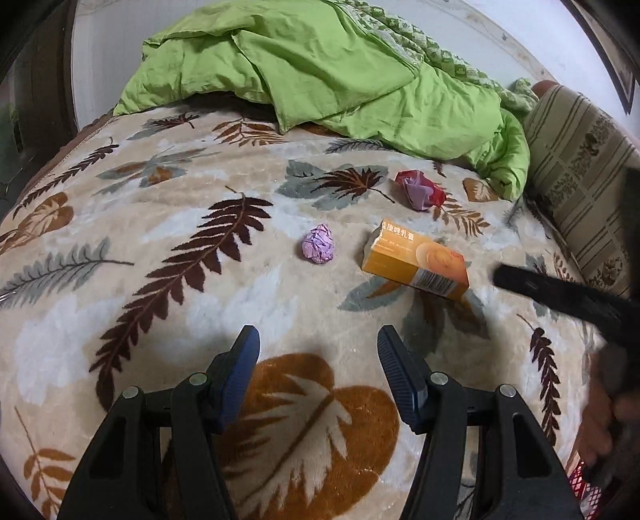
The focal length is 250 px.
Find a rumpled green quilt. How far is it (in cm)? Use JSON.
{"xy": [320, 68], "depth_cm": 32.7}
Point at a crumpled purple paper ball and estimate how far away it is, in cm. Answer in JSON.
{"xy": [318, 249], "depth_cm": 20.2}
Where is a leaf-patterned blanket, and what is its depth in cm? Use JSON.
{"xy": [192, 304], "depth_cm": 15.9}
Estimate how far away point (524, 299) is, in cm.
24.2
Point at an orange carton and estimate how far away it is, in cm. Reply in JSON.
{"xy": [416, 266], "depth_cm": 20.5}
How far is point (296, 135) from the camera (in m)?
0.386
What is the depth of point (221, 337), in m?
0.150
